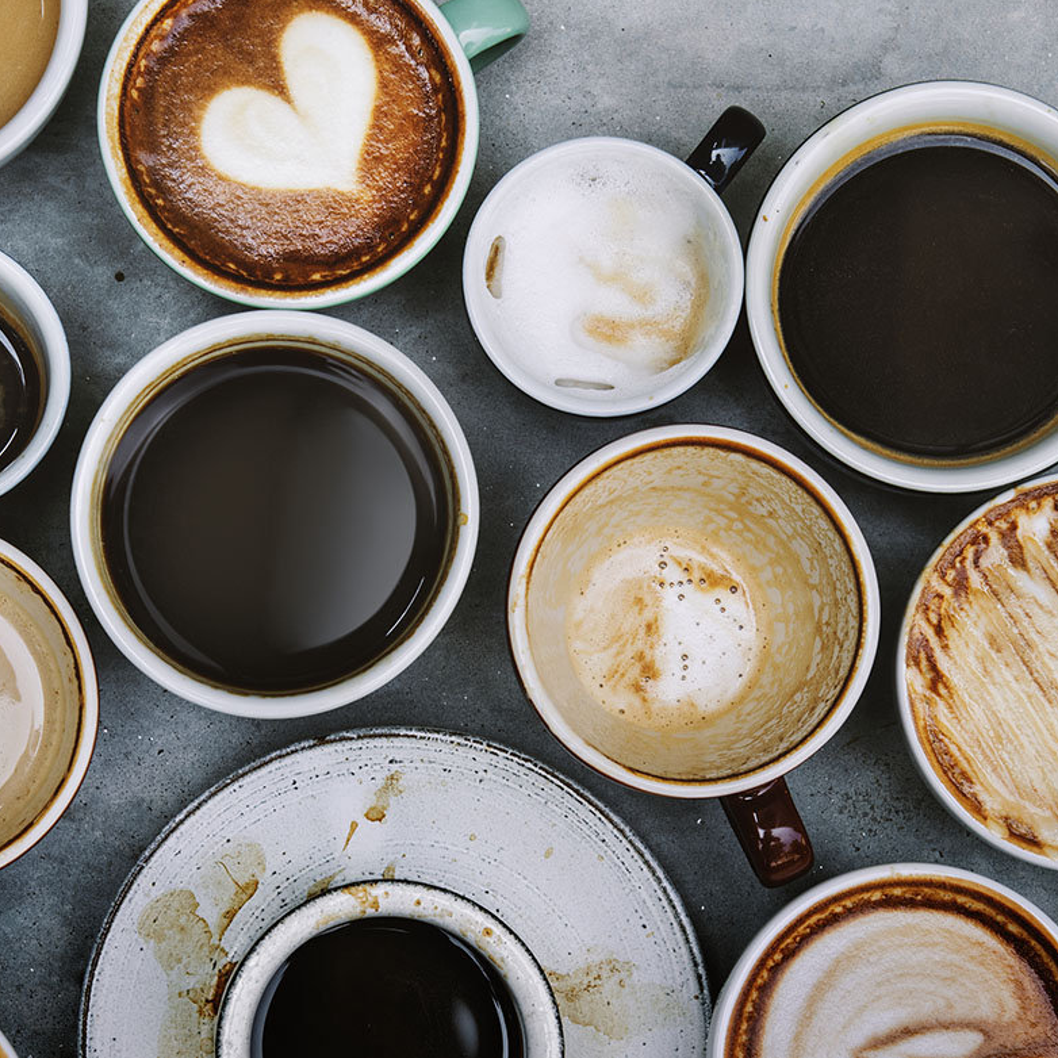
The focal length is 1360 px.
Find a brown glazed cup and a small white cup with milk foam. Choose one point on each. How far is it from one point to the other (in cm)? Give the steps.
Brown glazed cup: at (697, 624), depth ~ 35.0 cm
Small white cup with milk foam: at (609, 269), depth ~ 35.0 cm
Difference across the image ~ 9.4 cm
Depth difference = 35.0 - 35.0 = 0.0 cm
Total distance = sqrt(difference across the image**2 + depth difference**2) = sqrt(9.4**2 + 0.0**2) = 9.4 cm
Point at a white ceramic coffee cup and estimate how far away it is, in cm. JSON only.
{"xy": [172, 368], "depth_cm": 32.1}
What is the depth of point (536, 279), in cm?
35.1
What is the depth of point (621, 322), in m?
0.349
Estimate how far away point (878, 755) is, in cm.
35.7
